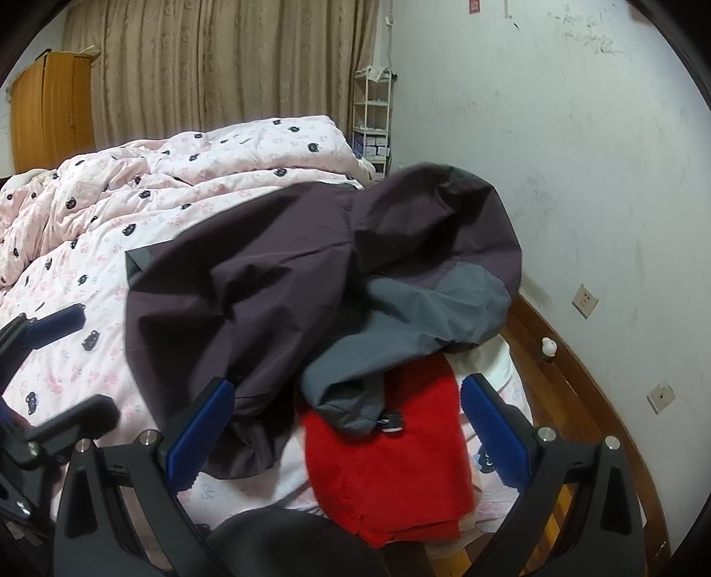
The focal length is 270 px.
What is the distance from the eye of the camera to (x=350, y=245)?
0.169 metres

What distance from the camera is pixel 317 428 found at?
18.4 cm

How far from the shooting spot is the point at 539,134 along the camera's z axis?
2.241 ft

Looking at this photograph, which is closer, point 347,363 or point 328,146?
point 347,363

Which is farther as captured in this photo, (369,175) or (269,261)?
(369,175)

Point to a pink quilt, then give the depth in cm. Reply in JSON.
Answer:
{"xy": [187, 178], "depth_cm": 53.0}

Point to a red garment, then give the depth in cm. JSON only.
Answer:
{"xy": [387, 466], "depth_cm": 16.9}

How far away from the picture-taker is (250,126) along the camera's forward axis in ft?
2.323

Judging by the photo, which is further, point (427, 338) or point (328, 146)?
point (328, 146)

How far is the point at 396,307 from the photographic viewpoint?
0.187 m

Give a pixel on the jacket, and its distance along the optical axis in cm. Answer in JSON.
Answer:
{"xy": [289, 275], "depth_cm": 15.8}

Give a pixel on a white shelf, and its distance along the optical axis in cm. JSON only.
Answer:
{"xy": [371, 130], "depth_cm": 177.2}

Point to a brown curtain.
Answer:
(222, 67)

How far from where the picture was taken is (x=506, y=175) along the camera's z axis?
0.921 metres

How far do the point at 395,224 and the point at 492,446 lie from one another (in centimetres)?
15.8

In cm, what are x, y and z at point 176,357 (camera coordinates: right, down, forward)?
(-11.8, 4.1, 15.9)

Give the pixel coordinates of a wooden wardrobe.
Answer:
(49, 111)

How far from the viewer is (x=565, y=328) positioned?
0.776 metres

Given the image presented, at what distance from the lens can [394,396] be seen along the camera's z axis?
0.182 m

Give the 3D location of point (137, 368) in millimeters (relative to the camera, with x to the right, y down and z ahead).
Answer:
(-134, 45, 132)

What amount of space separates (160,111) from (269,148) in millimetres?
1797

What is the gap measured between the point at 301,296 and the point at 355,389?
64 millimetres

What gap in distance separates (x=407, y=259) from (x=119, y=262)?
48.2 centimetres
